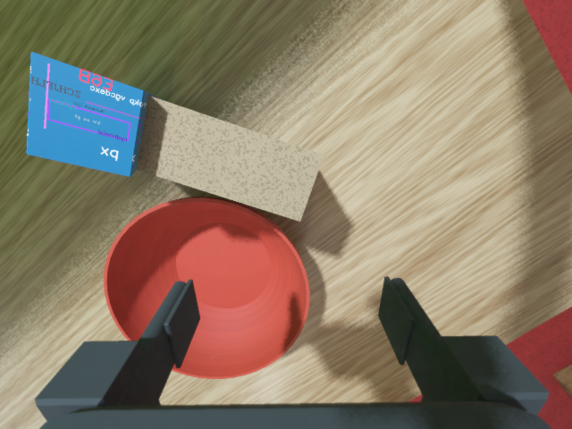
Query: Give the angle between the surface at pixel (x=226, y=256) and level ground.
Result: 0 degrees.
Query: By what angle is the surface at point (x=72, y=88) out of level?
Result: 21 degrees.
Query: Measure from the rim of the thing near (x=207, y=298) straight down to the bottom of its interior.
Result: 6.1cm.
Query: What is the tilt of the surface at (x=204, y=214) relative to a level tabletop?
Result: 44 degrees.
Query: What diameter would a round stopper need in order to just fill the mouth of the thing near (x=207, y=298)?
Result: 18.5cm.
